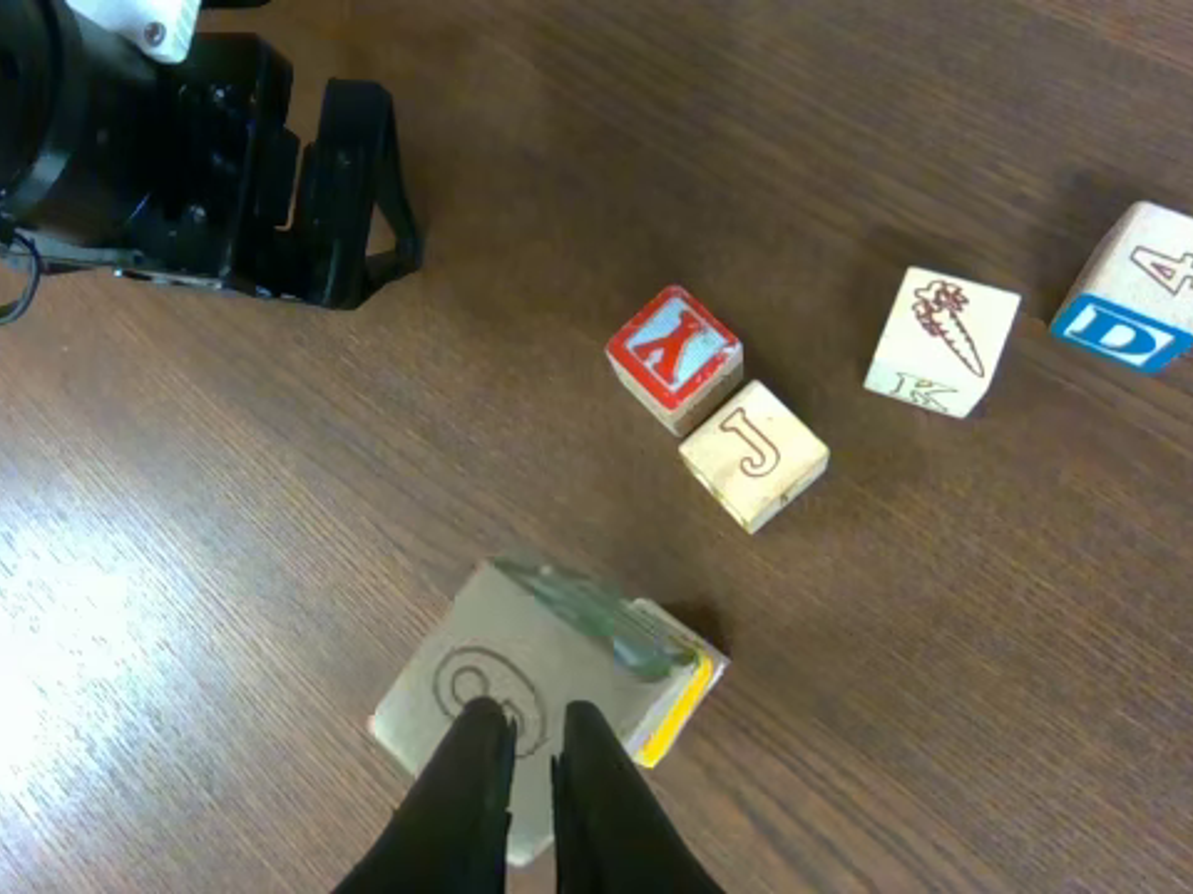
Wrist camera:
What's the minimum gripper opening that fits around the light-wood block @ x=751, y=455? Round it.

3cm.

